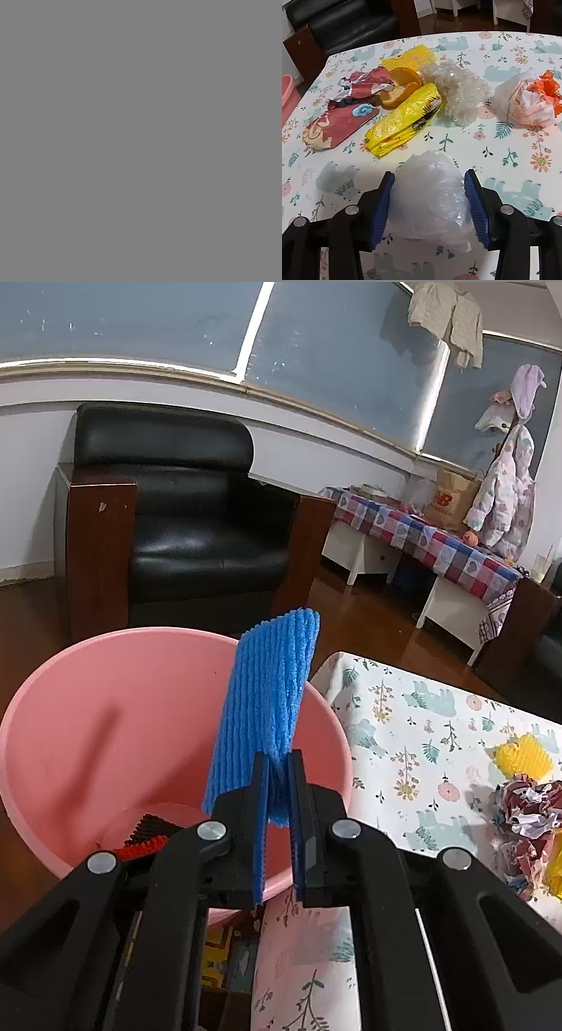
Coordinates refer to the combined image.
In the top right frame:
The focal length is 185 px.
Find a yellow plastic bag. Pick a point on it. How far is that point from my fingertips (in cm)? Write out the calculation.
Where the fingertips would meet: pixel (430, 178), depth ≈ 12.9 cm
Yellow plastic bag: pixel (403, 119), depth ≈ 18.1 cm
Ahead = object depth - fingertip depth = 18.1 - 12.9 = 5.2 cm
Right of the fingertips ≈ -2.7 cm
Down from the fingertips ≈ -4.5 cm
Total distance = sqrt(ahead^2 + right^2 + down^2) = sqrt(5.2^2 + (-2.7)^2 + (-4.5)^2) = 7.4 cm
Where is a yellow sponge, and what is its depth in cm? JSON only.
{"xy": [411, 58], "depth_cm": 27.3}
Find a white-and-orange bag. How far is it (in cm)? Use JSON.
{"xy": [533, 104], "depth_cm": 14.6}
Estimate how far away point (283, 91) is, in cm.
35.7
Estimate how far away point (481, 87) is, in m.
0.178
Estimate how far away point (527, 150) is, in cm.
15.4
